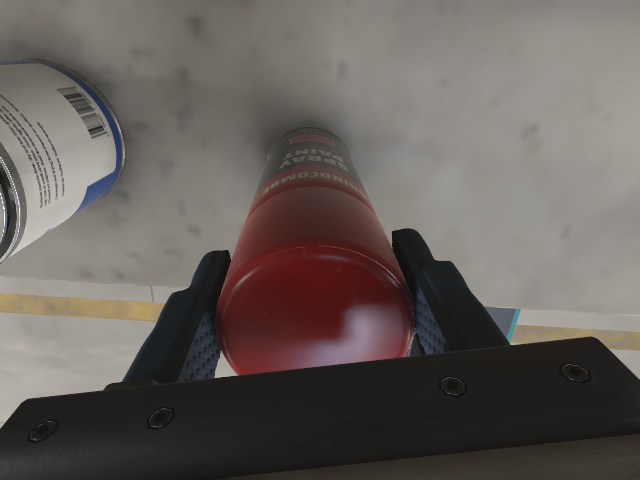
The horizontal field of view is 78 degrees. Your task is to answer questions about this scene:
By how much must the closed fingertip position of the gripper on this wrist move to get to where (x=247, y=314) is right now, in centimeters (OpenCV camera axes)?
(-1.9, 1.4, -4.4)

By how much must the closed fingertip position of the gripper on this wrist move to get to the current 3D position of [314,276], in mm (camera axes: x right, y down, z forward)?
(1, 2, -49)

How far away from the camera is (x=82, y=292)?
52.85 inches

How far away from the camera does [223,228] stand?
1.078 ft

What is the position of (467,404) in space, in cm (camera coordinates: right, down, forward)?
(2.4, 2.7, 6.4)

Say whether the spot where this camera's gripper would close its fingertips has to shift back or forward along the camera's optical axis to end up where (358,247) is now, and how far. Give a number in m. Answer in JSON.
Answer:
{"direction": "back", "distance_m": 0.049}

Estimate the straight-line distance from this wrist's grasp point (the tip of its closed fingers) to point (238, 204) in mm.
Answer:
172

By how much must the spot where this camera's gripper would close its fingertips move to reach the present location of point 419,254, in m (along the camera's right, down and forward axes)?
(0.037, -0.004, -0.026)

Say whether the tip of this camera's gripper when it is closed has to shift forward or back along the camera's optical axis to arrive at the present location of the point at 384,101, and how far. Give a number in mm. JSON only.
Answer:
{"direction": "forward", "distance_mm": 120}

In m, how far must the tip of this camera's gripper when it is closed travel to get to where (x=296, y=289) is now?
0.048

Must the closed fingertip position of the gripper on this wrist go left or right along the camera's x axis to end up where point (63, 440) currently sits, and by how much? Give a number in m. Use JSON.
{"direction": "left", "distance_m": 0.040}

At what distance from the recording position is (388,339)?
0.126 metres

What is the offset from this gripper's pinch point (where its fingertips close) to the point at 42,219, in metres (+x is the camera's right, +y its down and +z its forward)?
(-0.152, -0.020, 0.059)

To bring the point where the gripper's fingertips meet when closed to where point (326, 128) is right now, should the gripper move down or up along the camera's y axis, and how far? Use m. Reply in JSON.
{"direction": "up", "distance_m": 0.091}

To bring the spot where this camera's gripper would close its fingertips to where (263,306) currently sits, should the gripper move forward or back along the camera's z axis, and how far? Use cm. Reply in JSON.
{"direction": "back", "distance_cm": 4.5}

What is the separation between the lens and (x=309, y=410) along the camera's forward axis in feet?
0.219

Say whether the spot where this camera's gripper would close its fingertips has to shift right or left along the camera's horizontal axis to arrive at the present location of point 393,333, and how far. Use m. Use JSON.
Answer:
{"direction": "right", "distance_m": 0.026}

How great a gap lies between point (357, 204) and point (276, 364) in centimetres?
6.5

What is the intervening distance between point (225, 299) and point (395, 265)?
53mm

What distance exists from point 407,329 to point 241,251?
0.058 meters
